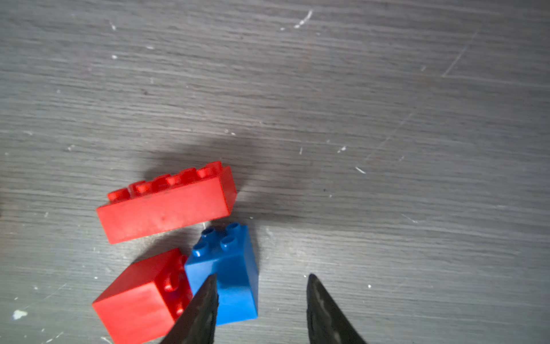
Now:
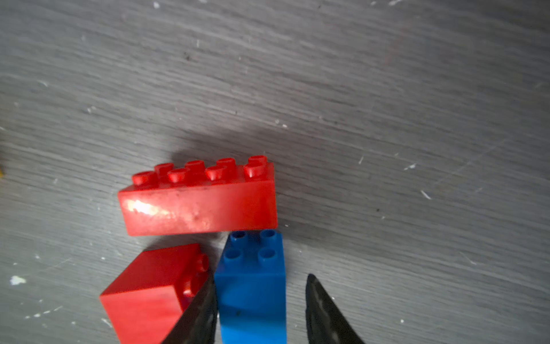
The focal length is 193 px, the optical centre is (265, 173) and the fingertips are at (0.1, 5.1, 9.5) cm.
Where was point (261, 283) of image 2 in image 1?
[225, 264]
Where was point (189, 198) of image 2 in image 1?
[155, 202]
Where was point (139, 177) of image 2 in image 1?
[113, 194]
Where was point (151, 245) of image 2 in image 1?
[137, 257]
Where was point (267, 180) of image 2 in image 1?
[217, 176]
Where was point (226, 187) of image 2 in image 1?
[183, 188]
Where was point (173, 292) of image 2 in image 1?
[154, 287]
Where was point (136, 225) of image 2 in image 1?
[115, 234]
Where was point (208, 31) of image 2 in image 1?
[158, 70]
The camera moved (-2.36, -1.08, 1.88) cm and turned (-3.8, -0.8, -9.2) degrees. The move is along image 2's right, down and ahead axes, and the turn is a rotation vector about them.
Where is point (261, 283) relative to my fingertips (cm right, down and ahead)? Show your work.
In image 1: (225, 264)
Lens distortion: small
Without the rotation = (225, 264) rotated by (3.8, 0.8, 9.2) degrees = (216, 242)
Disparity in x = 216 - 261 = -45 px
Pixels from centre = 216 - 265 = -49 px
Depth = (focal length * move right - pixels from centre * move ahead) / disparity = (193 * (-2.36) - (-49) * 1.88) / (-45) = (-455.48 - (-92.12)) / (-45) = -363.36 / (-45) = 8.1 cm
Right of the camera ≈ -0.2 cm
Down from the camera ≈ 4.3 cm
Offset = (right, down, depth) - fingertips = (-0.2, 4.3, 8.1) - (0.1, 5.1, 9.5) = (-0.3, -0.8, -1.4) cm
Between the fingers? maybe
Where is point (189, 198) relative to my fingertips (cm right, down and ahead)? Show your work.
In image 1: (155, 202)
Lens distortion: small
Without the rotation = (155, 202) rotated by (3.8, 0.8, 9.2) degrees = (157, 171)
Disparity in x = 157 - 189 = -32 px
Pixels from centre = 157 - 265 = -108 px
Depth = (focal length * move right - pixels from centre * move ahead) / disparity = (193 * (-2.36) - (-108) * 1.88) / (-32) = (-455.48 - (-203.04)) / (-32) = -252.44 / (-32) = 7.9 cm
Right of the camera = (x - centre x) * depth / focal length = (189 - 265) * 7.9 / 193 = -3.1 cm
Down from the camera = (y - centre y) * depth / focal length = (198 - 173) * 7.9 / 193 = 1.0 cm
Offset = (right, down, depth) - fingertips = (-3.1, 1.0, 7.9) - (0.1, 5.1, 9.5) = (-3.2, -4.1, -1.6) cm
Between the fingers? no
